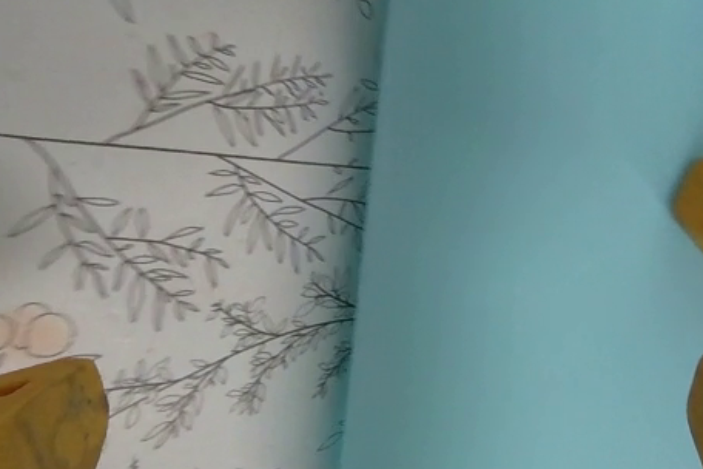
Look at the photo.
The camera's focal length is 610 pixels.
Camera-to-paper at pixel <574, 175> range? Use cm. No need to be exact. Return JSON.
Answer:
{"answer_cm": 14}
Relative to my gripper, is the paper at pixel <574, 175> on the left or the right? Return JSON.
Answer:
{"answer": "right"}
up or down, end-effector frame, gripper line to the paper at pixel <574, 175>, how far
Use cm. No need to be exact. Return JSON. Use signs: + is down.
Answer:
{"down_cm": -1}
